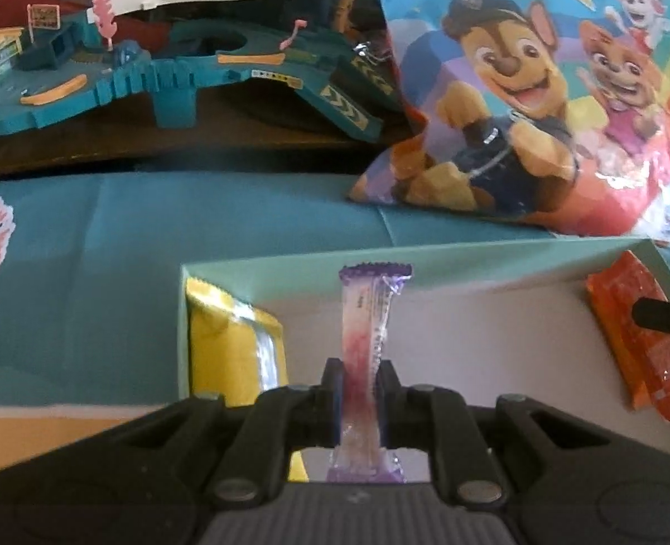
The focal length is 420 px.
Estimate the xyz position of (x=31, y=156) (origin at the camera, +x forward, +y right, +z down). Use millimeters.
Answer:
(303, -287, -108)

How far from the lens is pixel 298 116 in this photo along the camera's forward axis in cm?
37.3

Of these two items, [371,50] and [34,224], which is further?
[371,50]

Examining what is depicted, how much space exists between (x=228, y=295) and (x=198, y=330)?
3.1 cm

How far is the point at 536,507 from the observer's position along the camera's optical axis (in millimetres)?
51

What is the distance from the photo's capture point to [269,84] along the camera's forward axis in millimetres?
390

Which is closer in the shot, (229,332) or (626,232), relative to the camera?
(229,332)

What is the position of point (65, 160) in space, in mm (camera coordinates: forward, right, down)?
(307, -243, -99)

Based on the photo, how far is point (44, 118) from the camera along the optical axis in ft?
0.84

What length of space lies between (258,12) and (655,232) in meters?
0.47

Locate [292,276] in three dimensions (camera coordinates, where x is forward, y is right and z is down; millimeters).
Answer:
(235, -24, 2)

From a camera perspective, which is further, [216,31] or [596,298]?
[216,31]

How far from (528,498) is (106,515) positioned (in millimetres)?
66

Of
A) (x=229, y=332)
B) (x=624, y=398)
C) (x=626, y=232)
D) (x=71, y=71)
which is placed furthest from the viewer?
(x=626, y=232)

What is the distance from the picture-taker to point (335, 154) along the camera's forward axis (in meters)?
0.36

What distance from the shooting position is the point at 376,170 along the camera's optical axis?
12.49 inches

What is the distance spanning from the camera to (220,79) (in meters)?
0.31

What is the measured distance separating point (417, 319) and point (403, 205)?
0.10 m

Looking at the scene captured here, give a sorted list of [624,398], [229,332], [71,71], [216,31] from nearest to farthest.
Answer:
[229,332] < [624,398] < [71,71] < [216,31]

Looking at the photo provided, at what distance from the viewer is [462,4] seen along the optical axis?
1.010 ft

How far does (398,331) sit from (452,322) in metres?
0.04

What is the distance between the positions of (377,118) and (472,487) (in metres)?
0.35

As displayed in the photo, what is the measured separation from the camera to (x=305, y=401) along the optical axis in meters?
0.10
